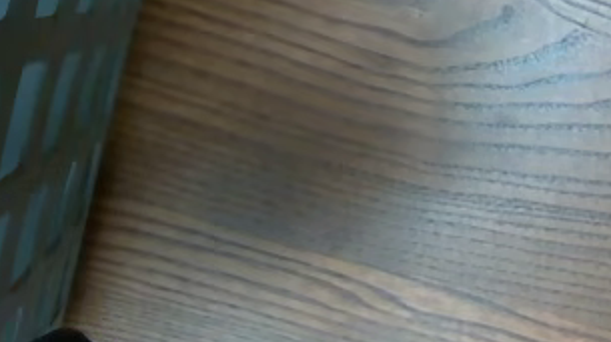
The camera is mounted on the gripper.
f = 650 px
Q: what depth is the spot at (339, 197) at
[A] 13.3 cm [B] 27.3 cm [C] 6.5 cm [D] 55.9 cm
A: B
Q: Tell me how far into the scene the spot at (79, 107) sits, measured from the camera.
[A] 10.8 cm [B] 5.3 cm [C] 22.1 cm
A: C
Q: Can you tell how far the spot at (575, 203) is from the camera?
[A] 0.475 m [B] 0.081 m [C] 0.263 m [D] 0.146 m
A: C
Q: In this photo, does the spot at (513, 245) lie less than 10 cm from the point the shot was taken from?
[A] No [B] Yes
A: A
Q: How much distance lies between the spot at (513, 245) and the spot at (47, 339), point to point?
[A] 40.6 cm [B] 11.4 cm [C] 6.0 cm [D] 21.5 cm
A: D
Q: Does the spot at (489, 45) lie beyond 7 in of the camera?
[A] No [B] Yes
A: B
